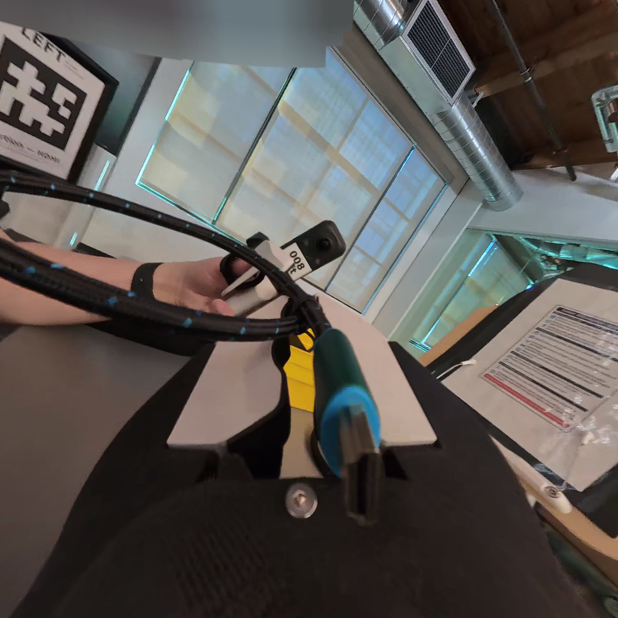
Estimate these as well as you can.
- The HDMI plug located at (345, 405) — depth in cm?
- 6.5cm
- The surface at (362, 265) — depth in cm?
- 360.4cm
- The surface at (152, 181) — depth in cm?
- 244.8cm
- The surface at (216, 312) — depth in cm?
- 26.1cm
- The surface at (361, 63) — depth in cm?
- 268.6cm
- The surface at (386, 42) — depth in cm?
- 209.3cm
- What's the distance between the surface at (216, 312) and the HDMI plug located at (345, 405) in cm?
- 22.0cm
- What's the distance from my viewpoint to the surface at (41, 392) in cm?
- 23.0cm
